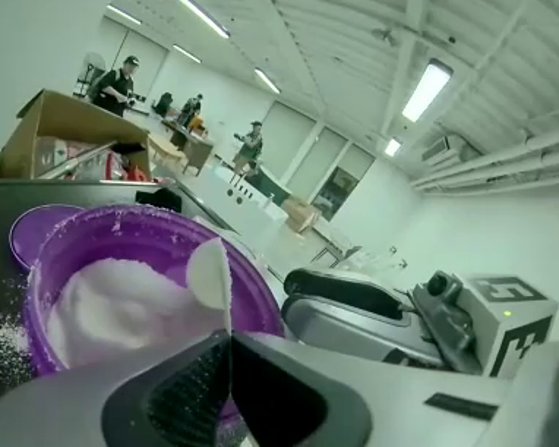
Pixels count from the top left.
Input: How far is the purple bowl near (258, 296) from where the picture was taken? In inches, please. No need to be exact.
Output: 7
Input: What distance is the point at (155, 246) from the camera at? In inches, please. No need to be exact.
Output: 7
Input: What's the z-distance of the white spoon near (209, 274) from the camera? In inches, please. No need to be exact.
Output: 5
